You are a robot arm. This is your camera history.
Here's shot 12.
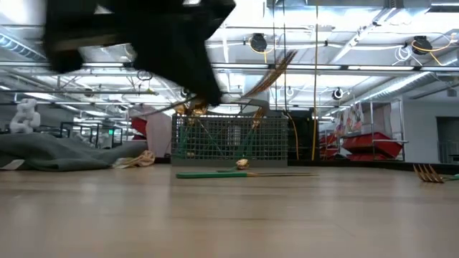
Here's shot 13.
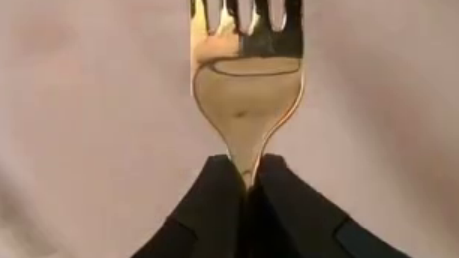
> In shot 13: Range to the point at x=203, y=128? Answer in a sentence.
It's 21 centimeters away.
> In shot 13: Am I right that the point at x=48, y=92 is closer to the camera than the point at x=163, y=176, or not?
nope
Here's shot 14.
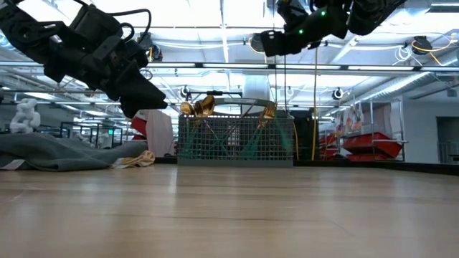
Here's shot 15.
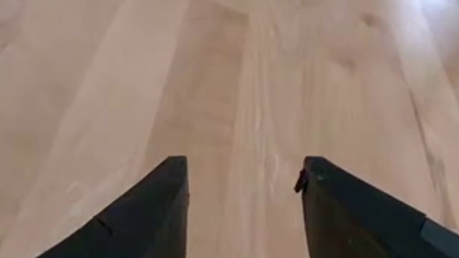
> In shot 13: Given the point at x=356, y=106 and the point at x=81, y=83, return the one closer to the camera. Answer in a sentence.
The point at x=356, y=106 is in front.
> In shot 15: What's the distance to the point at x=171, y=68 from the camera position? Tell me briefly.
Roughly 32 centimeters from the viewpoint.
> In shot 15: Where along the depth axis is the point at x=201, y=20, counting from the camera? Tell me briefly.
Roughly 36 centimeters from the viewpoint.
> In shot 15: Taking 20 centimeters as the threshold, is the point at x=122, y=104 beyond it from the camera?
yep
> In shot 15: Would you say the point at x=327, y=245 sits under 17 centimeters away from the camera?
yep
